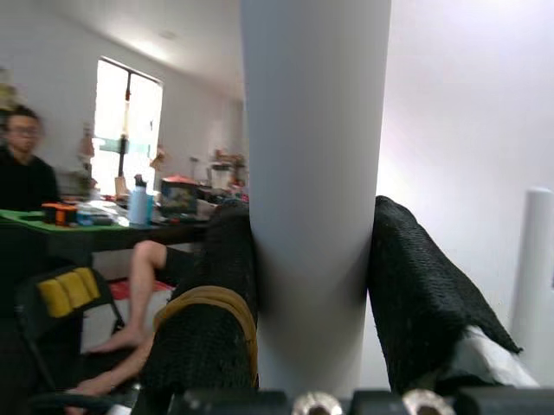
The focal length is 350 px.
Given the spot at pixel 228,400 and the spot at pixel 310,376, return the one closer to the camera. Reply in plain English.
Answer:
Should be the spot at pixel 228,400.
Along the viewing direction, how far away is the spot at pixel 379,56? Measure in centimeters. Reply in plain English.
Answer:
About 6.7 centimetres from the camera.
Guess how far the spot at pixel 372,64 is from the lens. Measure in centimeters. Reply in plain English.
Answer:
6.6 centimetres, roughly.
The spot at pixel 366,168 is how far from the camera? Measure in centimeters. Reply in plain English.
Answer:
Depth: 7.2 centimetres.
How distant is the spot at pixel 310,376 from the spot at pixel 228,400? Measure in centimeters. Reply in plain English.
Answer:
Just about 3.8 centimetres.
